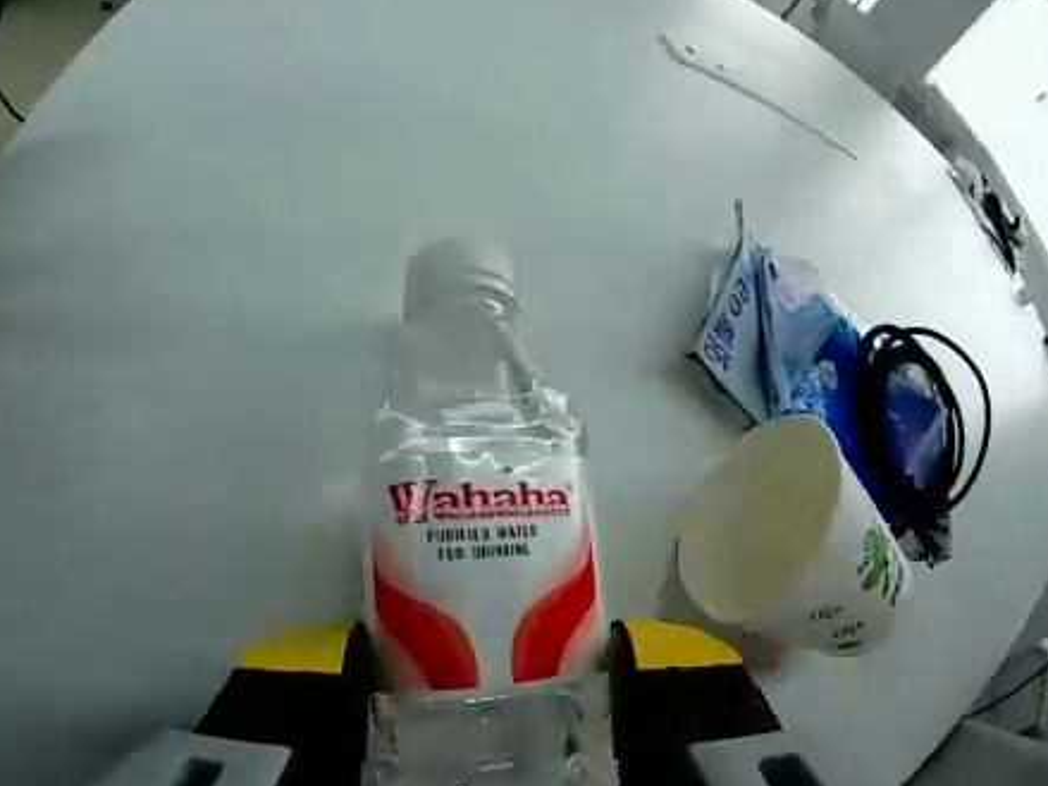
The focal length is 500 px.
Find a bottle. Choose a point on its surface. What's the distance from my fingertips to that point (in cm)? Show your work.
Where the fingertips would meet: pixel (480, 598), depth ~ 12.4 cm
Bottle: pixel (488, 741), depth ~ 8.2 cm
Ahead = object depth - fingertip depth = 8.2 - 12.4 = -4.2 cm
Right of the fingertips ~ 0.2 cm
Down from the fingertips ~ 1.5 cm
Straight-line distance = sqrt(ahead**2 + right**2 + down**2) = sqrt((-4.2)**2 + 0.2**2 + 1.5**2) = 4.5 cm
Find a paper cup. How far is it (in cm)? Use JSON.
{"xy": [791, 557], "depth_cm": 11.5}
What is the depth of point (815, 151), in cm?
37.1
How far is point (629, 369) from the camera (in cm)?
19.2
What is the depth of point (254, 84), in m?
0.196
